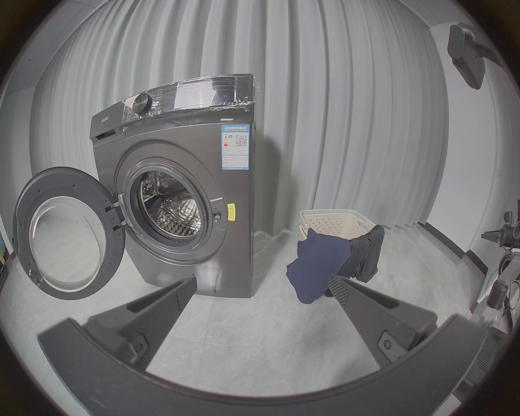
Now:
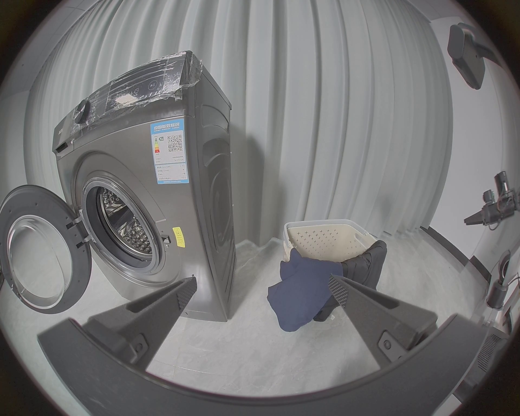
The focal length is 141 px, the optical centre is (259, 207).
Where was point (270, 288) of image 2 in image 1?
[288, 266]
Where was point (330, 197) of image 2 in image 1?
[335, 191]
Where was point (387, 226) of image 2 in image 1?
[386, 220]
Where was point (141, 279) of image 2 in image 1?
[175, 258]
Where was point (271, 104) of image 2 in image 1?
[287, 110]
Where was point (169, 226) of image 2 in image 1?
[224, 203]
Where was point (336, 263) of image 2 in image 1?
[345, 240]
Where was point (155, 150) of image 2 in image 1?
[224, 144]
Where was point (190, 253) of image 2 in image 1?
[236, 227]
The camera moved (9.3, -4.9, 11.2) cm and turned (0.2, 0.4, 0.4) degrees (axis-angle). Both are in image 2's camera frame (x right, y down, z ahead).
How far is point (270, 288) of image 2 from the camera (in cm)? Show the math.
Match in image 1: (288, 266)
Lens distortion: too large to triangulate
Estimated depth ≈ 51.9 cm
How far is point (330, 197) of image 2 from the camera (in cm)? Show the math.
Match in image 1: (335, 191)
Lens distortion: too large to triangulate
Estimated depth ≈ 80.6 cm
